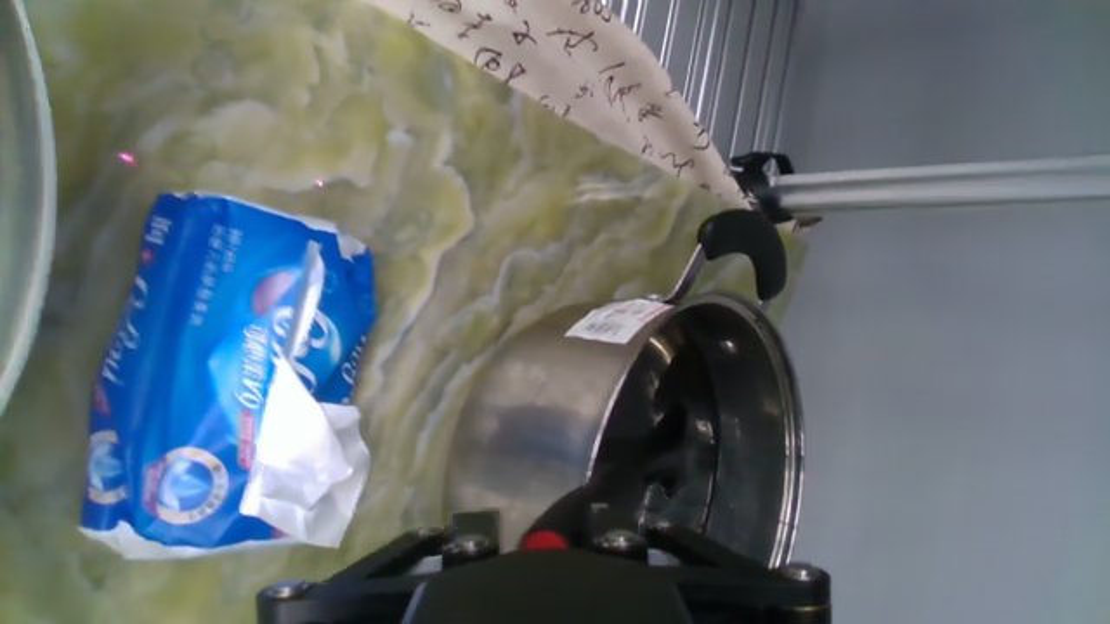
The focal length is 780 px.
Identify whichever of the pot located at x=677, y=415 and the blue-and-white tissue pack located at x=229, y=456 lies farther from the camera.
the pot
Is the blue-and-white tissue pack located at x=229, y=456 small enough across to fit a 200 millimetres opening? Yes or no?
yes
